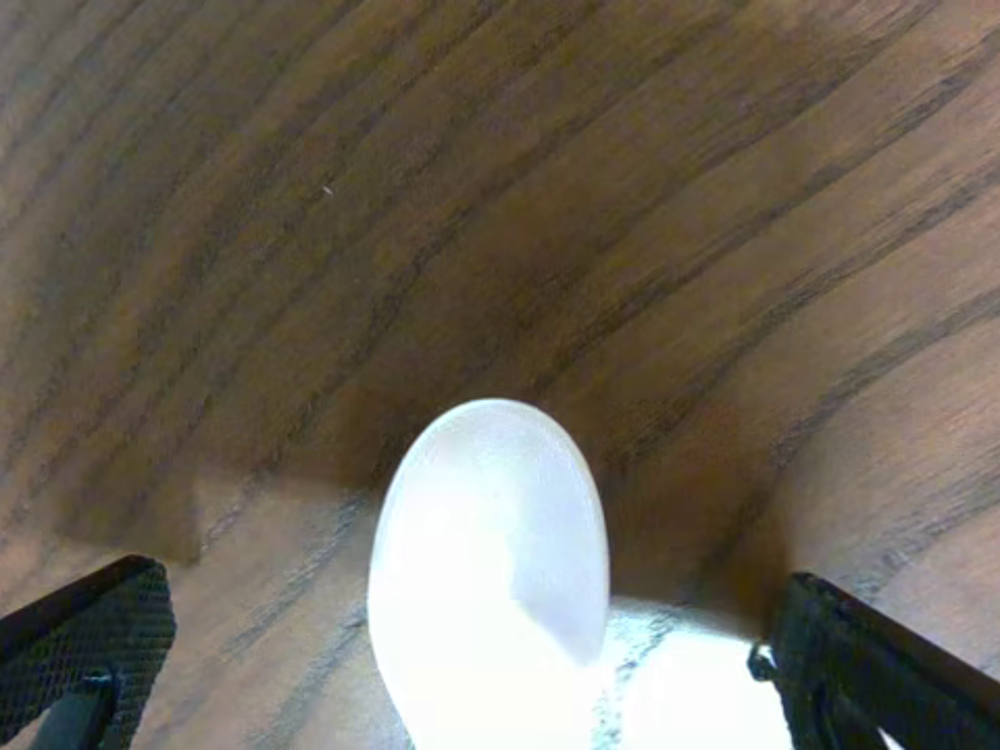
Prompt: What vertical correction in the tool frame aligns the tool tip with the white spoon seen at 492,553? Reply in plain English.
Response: Moving 0.9 cm up aligns it.

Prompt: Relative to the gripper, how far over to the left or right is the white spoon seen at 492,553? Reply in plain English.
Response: Around 0.4 cm to the right.

